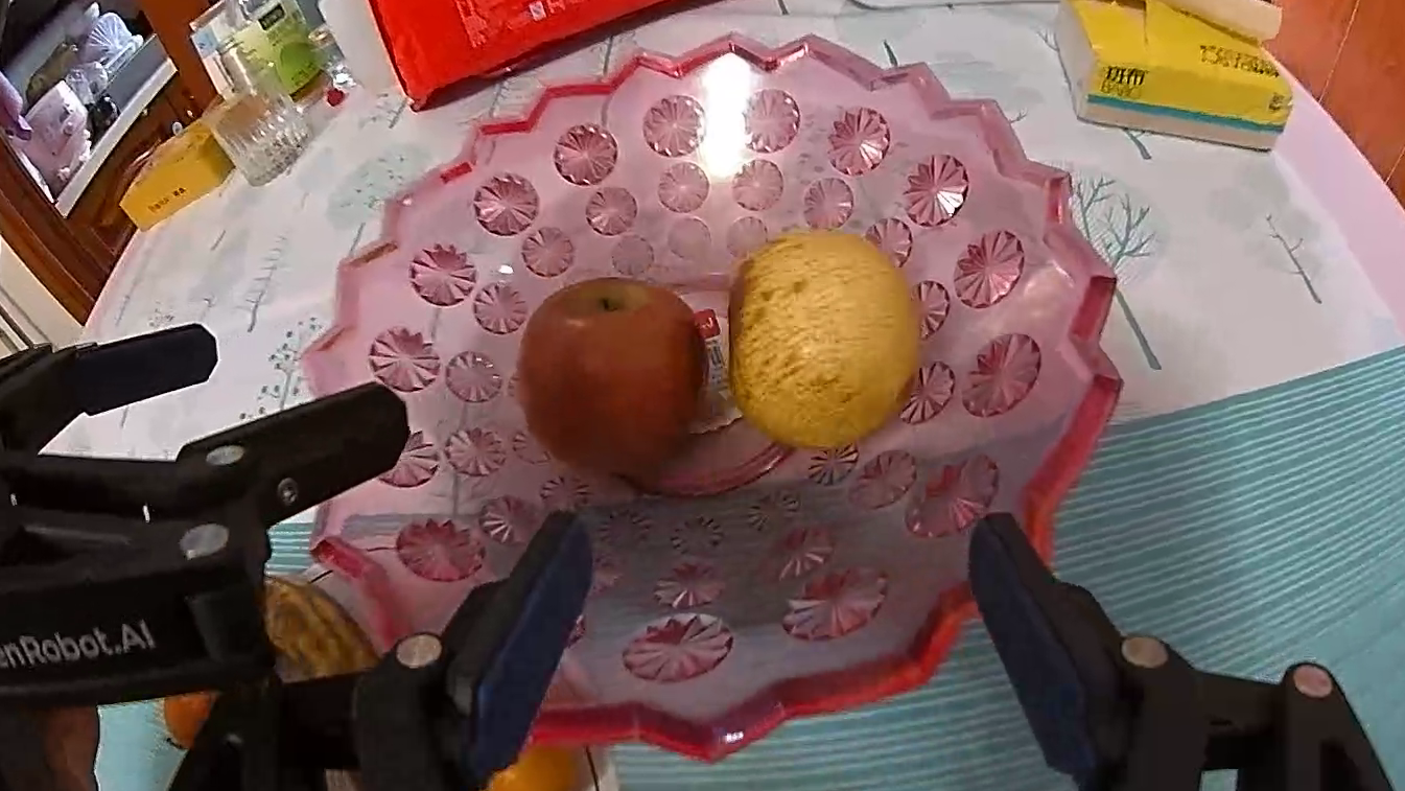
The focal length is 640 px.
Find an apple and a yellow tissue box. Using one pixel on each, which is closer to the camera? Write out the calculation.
Apple: pixel (611, 361), depth ≈ 18.8 cm
Yellow tissue box: pixel (1145, 64), depth ≈ 27.6 cm
Depths: 18.8 < 27.6
Answer: apple
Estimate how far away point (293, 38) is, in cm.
42.7
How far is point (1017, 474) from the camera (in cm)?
15.2
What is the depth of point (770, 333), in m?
0.180
